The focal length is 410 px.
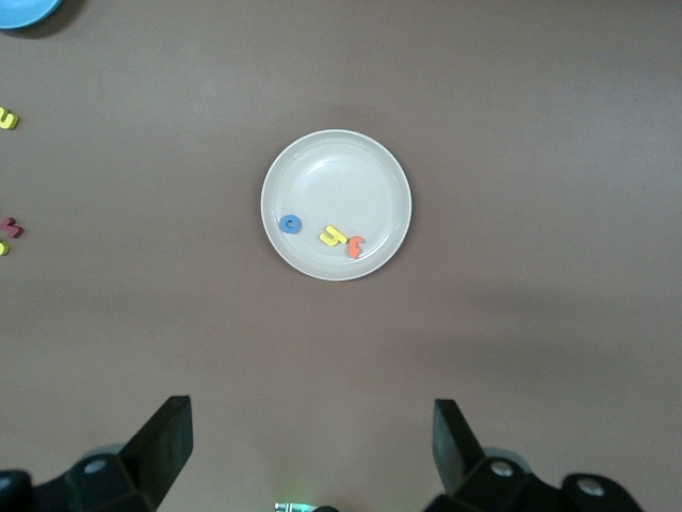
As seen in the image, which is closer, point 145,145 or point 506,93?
point 506,93

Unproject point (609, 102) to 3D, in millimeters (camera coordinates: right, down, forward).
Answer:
(340, -198, 523)

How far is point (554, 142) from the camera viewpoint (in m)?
0.537

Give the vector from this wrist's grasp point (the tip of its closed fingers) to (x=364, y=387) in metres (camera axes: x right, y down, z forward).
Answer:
(0.043, 0.137, 0.460)

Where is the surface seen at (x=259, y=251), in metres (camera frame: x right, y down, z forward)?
(-0.120, -0.009, 0.589)

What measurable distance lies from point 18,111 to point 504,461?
72.0 cm

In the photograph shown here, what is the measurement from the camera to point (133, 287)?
2.005ft

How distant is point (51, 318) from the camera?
0.628 m

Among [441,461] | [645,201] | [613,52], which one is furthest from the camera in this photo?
[645,201]

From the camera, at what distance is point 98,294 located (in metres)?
0.616

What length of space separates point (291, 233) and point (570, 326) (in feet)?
1.374

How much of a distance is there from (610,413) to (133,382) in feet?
2.392

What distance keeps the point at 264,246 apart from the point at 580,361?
486mm

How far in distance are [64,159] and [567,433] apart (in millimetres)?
839

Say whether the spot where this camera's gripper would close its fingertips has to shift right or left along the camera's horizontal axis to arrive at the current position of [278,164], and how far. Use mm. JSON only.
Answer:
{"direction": "left", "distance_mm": 74}

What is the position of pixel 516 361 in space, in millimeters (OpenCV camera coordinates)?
(253, 151, 600)

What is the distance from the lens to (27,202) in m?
0.592

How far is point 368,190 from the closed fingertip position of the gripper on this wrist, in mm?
423

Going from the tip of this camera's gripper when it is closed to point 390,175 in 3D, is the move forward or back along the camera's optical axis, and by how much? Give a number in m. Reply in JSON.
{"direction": "forward", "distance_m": 0.382}

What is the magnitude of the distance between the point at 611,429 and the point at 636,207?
1.090 ft

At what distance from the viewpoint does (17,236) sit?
60.2cm

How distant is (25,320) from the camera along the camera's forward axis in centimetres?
63.2

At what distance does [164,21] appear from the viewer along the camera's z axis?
532 millimetres

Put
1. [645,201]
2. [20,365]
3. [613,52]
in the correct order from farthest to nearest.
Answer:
[20,365] → [645,201] → [613,52]

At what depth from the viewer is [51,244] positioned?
0.604 meters

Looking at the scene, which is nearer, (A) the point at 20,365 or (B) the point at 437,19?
(B) the point at 437,19

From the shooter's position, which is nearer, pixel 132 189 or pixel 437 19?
pixel 437 19
